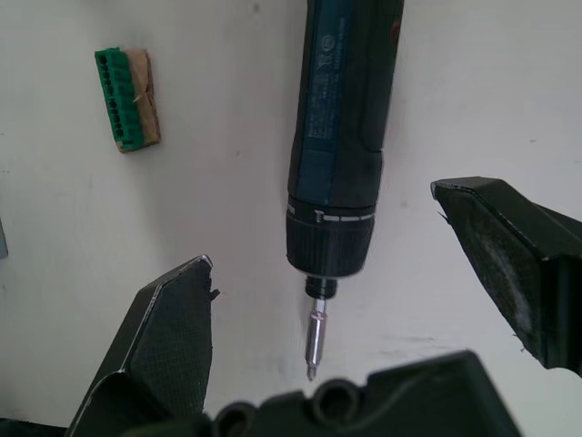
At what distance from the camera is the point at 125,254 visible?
20.0 cm

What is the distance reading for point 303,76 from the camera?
5.29 inches

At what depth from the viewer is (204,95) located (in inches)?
6.66

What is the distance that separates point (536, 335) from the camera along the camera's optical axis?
0.066 metres

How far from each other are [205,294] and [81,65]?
0.150m

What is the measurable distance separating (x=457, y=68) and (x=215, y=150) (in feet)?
0.370

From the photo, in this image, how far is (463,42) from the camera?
14.3cm

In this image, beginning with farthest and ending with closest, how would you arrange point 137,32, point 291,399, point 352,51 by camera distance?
point 137,32 → point 352,51 → point 291,399

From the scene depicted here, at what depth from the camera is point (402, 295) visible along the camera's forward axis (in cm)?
16.9

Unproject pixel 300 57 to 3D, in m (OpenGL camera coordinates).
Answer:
(0.003, 0.070, -0.157)

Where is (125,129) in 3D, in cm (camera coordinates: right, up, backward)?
(-8.1, 4.2, -17.2)

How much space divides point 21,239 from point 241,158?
150 mm

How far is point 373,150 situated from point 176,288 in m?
0.086

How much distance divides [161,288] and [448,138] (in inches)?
5.07

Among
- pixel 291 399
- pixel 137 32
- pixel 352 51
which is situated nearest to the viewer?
pixel 291 399

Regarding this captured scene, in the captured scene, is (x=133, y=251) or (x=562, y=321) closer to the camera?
(x=562, y=321)

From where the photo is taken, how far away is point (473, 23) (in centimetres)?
14.0

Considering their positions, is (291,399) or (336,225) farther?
(336,225)

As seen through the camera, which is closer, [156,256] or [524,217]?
[524,217]

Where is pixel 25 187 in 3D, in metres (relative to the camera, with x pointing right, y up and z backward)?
(-0.154, 0.017, -0.204)

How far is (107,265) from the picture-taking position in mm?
204

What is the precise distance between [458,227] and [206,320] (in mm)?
70

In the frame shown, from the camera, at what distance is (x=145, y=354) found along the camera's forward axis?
68mm
